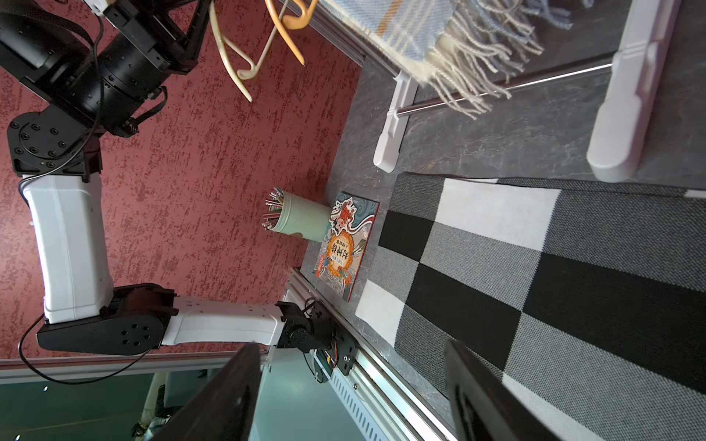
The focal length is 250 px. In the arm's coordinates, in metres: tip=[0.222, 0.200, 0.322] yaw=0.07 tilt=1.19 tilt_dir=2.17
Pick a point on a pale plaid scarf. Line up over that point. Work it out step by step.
Pale plaid scarf: at (452, 42)
Going straight down, the gripper lands at: (574, 353)
Error right in the picture ≈ 0.027 m (measured in the arm's xy plane; from this camera angle, the point appears left of the landing spot)
Error up in the picture ≈ 0.274 m
Picture right, in the arm's axes = (cos(yaw), sin(yaw)) = (cos(0.07), sin(0.07)) = (0.998, 0.070)
Picture up, in the arm's axes = (-sin(yaw), cos(yaw)) = (-0.070, 0.998)
Move = error right · picture right + error up · picture up = 0.027 · (0.998, 0.070) + 0.274 · (-0.070, 0.998) = (0.008, 0.275) m
New position = tip + move = (0.222, 0.200) + (0.008, 0.275) = (0.230, 0.475) m
Distance to move = √(0.008² + 0.275²) = 0.275 m
Lined up before the move (within 0.02 m)? 0.275 ≥ 0.02, so no
